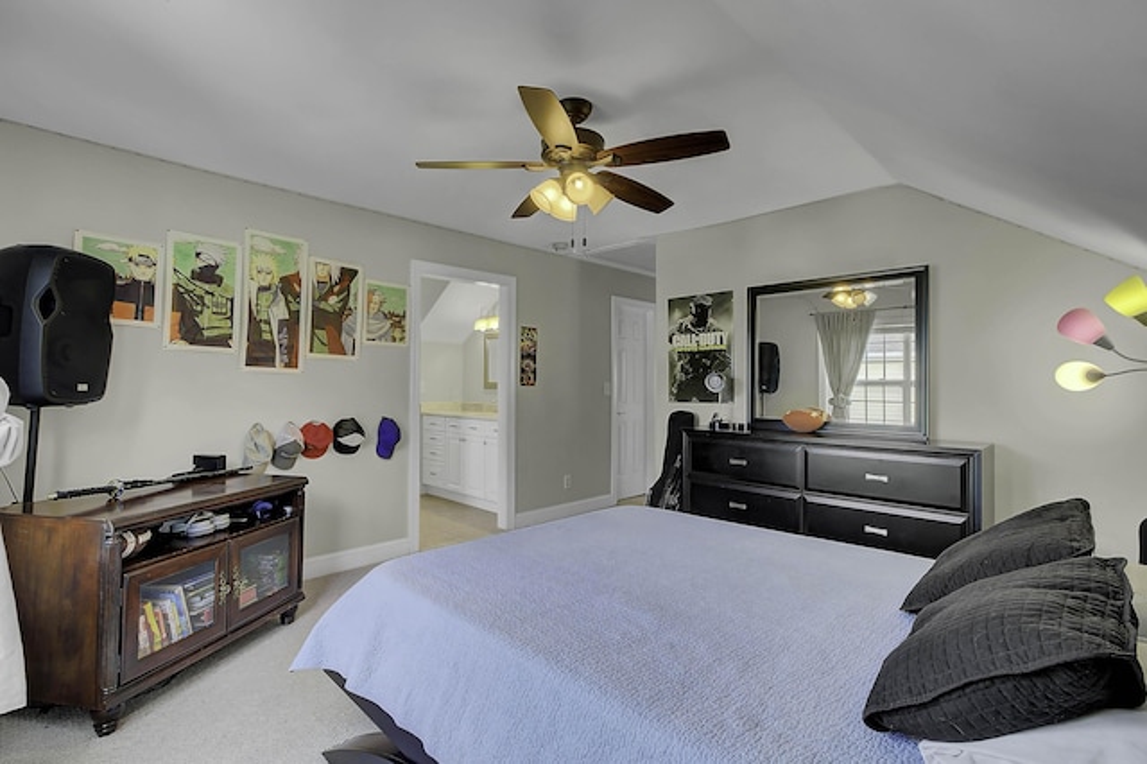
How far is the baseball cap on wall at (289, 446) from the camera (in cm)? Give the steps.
Edge pixels: (292, 421), (284, 470)
Physical span: about 30.4 cm
Apparent span = sqrt((292 - 284)^2 + (470 - 421)^2) = 50 px
Focal length: about 560 px
Depth = focal length * physical span / apparent span = 560 * 30.4 / 50 = 340.5 cm
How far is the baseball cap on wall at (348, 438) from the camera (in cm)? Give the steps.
Edge pixels: (348, 417), (348, 455)
Physical span: about 25.0 cm
Apparent span = 455 - 417 = 38 px
Depth = focal length * physical span / apparent span = 560 * 25.0 / 38 = 368.4 cm
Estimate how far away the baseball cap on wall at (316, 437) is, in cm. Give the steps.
Edge pixels: (315, 420), (315, 459)
Physical span: about 24.7 cm
Apparent span = 459 - 420 = 39 px
Depth = focal length * physical span / apparent span = 560 * 24.7 / 39 = 354.7 cm
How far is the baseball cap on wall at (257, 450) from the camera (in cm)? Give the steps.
Edge pixels: (262, 424), (252, 470)
Physical span: about 28.2 cm
Apparent span = sqrt((262 - 252)^2 + (470 - 424)^2) = 47 px
Depth = focal length * physical span / apparent span = 560 * 28.2 / 47 = 336.0 cm
